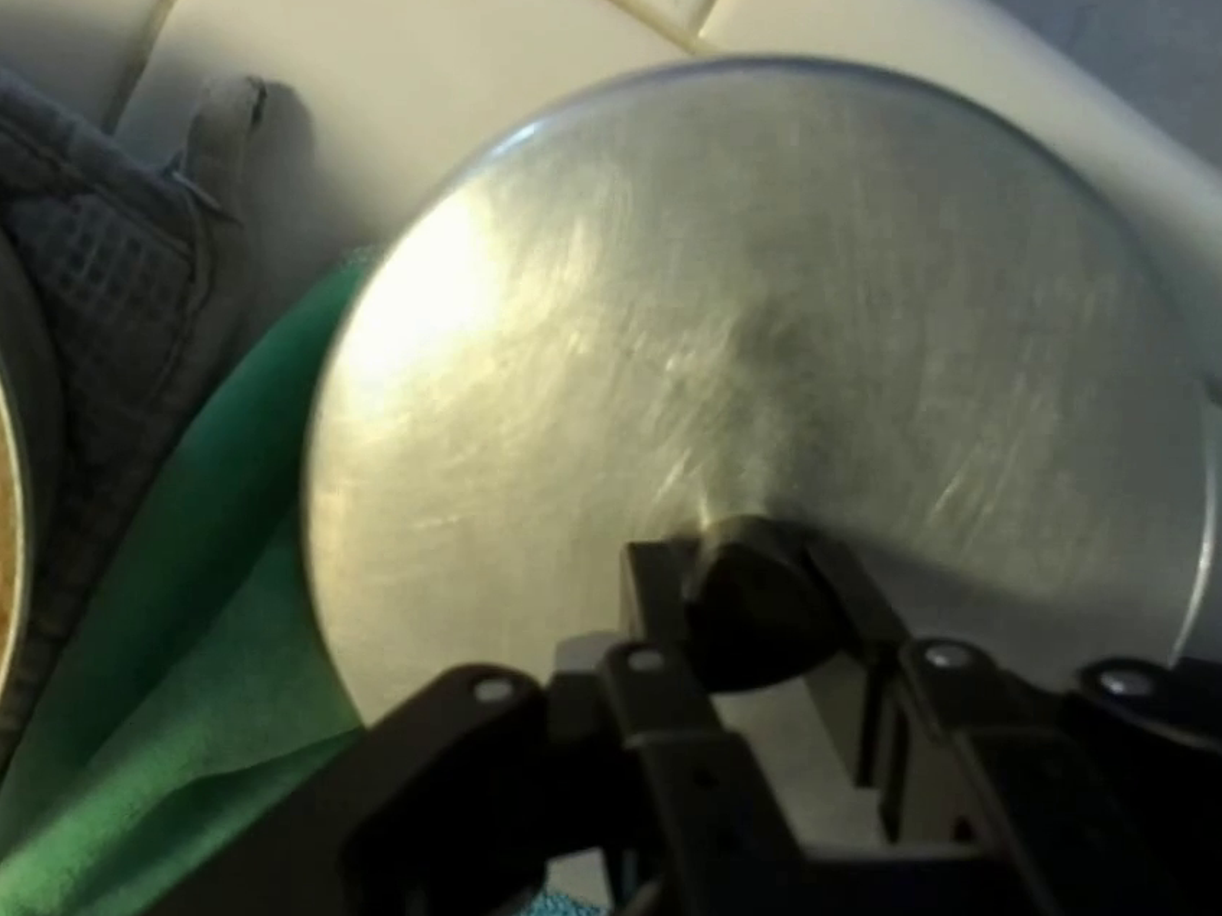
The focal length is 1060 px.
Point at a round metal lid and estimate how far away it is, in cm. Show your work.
Pixel: (766, 297)
Edge pixels: (319, 400), (1186, 356)
Span in the image = √((1186 − 319)² + (400 − 356)²) = 868 px
True span ≈ 13.7 cm
Depth = focal length × true span ÷ span in the image = 1060 × 13.7 ÷ 868 = 16.7 cm
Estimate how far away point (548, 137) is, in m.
0.157
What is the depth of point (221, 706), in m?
0.190
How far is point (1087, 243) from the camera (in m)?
0.162
